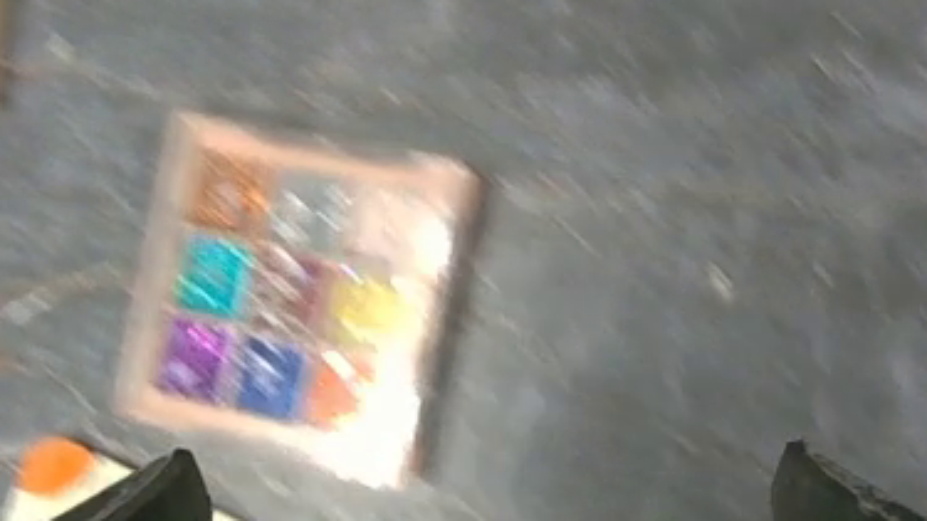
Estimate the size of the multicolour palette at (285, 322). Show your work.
True size: about 6.6 cm
Edge pixels: (259, 436), (327, 147)
Apparent size = sqrt((327 - 259)^2 + (436 - 147)^2) = 297 px
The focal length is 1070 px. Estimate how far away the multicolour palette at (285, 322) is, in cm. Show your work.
Depth = focal length * true size / apparent size = 1070 * 6.6 / 297 = 23.8 cm
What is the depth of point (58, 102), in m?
0.26
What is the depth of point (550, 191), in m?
0.23
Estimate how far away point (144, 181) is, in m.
0.25
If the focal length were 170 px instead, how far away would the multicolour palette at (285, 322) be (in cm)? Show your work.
Depth = focal length * true size / apparent size = 170 * 6.6 / 297 = 3.8 cm
